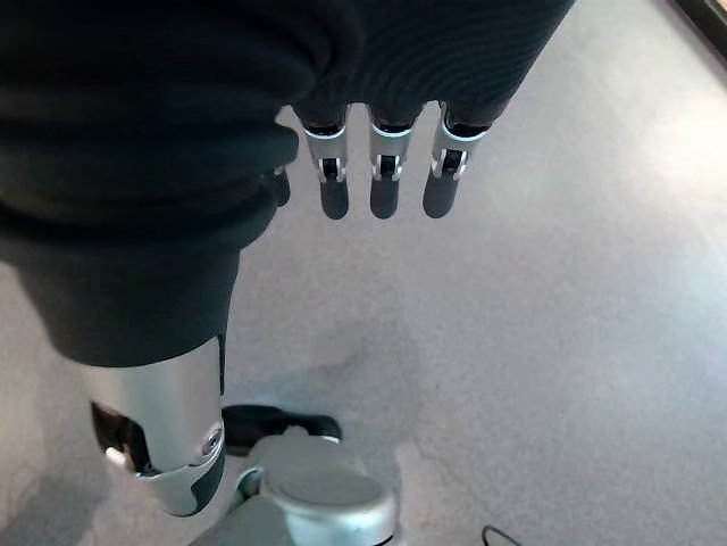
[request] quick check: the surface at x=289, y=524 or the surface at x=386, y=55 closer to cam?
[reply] The surface at x=386, y=55 is the nearer one.
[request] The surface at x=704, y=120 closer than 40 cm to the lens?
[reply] no
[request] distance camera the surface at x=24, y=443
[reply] Its depth is about 51.6 cm.
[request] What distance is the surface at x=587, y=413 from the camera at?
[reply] 55.8 cm from the camera.
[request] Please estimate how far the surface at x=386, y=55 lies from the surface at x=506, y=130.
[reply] About 71.7 cm apart.
